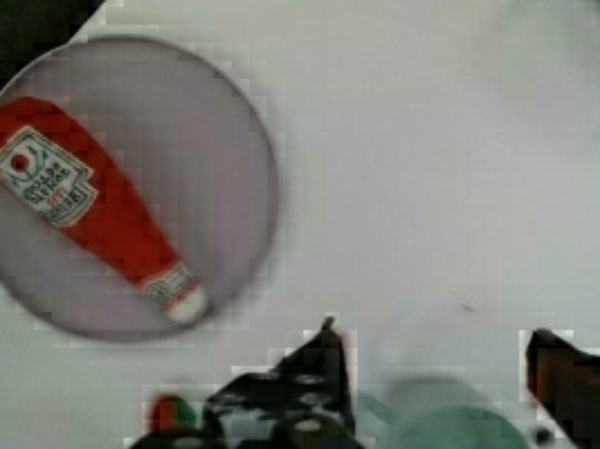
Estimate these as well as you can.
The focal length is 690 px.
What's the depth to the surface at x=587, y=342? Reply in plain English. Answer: The surface at x=587, y=342 is at a depth of 50.6 centimeters.
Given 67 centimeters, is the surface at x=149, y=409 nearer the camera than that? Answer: Yes.
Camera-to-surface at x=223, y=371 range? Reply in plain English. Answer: Looking through the camera, the surface at x=223, y=371 is about 50.1 centimeters away.
